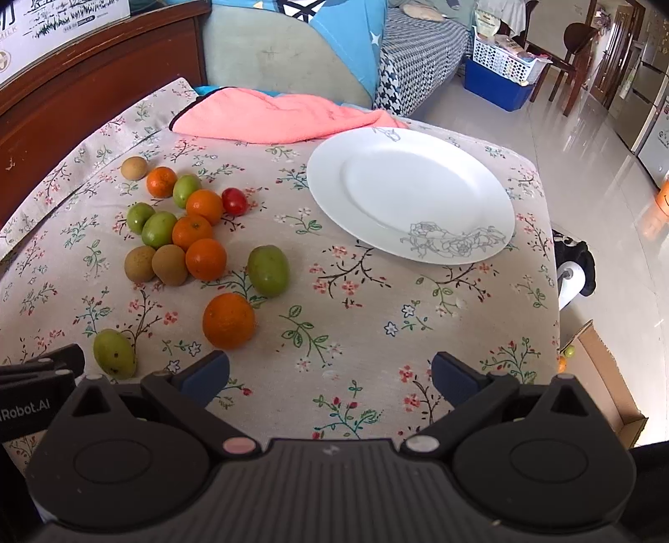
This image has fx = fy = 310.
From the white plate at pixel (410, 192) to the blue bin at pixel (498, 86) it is 1593 mm.
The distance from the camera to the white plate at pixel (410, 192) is 279 mm.
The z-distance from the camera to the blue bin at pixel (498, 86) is 1246 mm.
